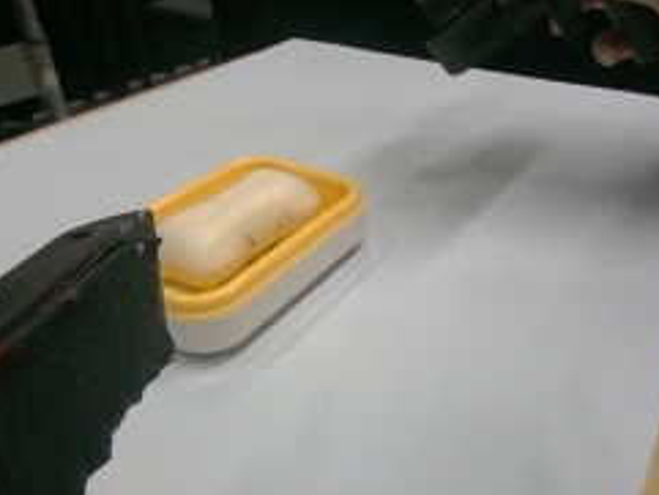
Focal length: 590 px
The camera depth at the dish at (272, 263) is 27.5 centimeters.
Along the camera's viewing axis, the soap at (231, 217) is 29.8 centimeters out.
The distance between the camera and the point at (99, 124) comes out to 52.8 centimeters.
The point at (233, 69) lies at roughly 64.4 centimeters from the camera.
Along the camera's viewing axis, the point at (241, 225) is 29.7 centimeters out.
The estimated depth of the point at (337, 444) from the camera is 22.9 centimeters.
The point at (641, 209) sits 35.0 centimeters from the camera.
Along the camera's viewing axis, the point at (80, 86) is 238.2 centimeters out.
